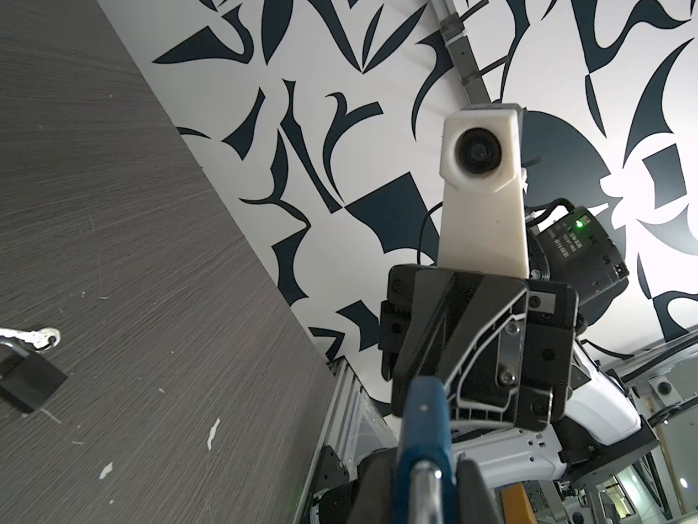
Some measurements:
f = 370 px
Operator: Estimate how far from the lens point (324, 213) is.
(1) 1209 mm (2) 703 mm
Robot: 2
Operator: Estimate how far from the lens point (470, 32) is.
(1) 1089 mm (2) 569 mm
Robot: 2
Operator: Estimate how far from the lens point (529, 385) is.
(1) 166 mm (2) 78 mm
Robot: 1
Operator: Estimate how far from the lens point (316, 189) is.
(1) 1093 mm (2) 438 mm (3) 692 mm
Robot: 3
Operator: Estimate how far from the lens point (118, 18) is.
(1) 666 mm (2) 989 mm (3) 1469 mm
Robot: 1
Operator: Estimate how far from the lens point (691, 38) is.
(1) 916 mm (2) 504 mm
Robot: 2
